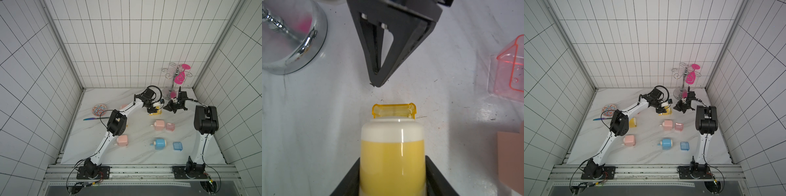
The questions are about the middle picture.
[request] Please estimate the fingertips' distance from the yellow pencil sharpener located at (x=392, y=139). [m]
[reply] 0.038
